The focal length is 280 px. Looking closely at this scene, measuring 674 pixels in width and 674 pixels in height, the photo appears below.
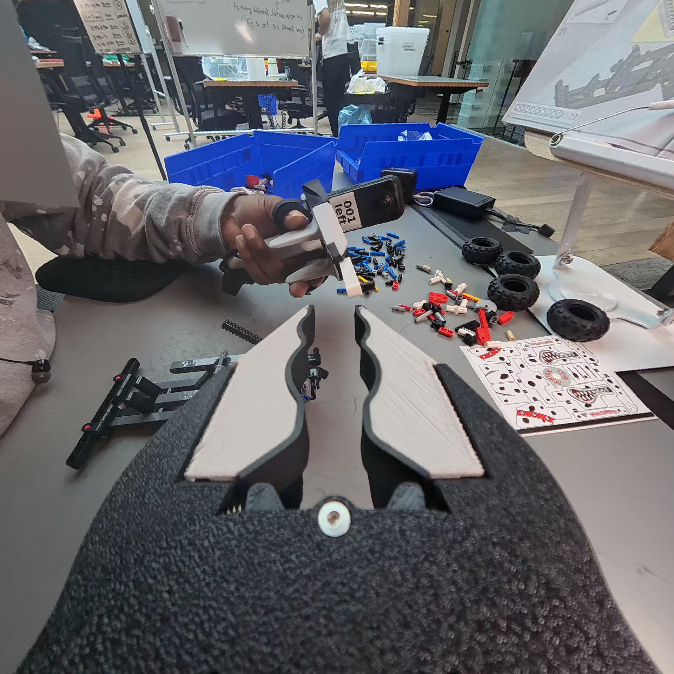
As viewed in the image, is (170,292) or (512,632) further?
(170,292)

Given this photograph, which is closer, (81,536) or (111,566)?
(111,566)

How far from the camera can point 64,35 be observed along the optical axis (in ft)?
10.311

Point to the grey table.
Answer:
(182,317)

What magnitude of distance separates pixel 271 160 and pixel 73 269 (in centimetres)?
50.1

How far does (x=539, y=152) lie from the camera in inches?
13.39

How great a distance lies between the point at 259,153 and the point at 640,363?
2.578ft

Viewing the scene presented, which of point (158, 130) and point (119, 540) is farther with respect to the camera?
point (158, 130)

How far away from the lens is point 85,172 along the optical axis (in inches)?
13.22

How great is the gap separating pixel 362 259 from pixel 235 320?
0.216 m

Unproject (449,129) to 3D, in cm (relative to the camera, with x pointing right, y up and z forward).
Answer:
(29.3, 53.9, 73.3)

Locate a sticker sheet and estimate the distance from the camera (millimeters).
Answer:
[546, 383], 277 millimeters

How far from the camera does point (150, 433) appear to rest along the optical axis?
0.237 m

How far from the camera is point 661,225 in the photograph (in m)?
2.211

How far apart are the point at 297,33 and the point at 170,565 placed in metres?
2.762

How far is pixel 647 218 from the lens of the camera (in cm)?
231.3

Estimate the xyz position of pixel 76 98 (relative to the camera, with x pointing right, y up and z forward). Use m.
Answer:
(-2.973, 2.725, 3.225)

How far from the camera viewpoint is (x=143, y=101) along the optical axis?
3.990 meters

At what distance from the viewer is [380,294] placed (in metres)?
0.381
